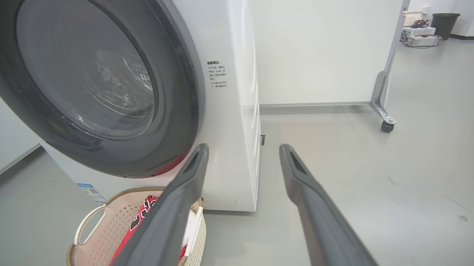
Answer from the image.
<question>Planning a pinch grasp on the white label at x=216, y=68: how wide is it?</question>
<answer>Best guess: 1.3 inches.</answer>
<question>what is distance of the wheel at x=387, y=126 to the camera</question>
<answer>It's about 31.3 inches away.</answer>
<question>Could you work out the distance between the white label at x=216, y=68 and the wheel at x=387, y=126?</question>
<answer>It's about 34.0 inches.</answer>
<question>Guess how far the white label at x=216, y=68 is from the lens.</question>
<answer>12.1 inches from the camera.</answer>
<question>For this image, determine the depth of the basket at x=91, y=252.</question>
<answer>Maybe 16.7 inches.</answer>
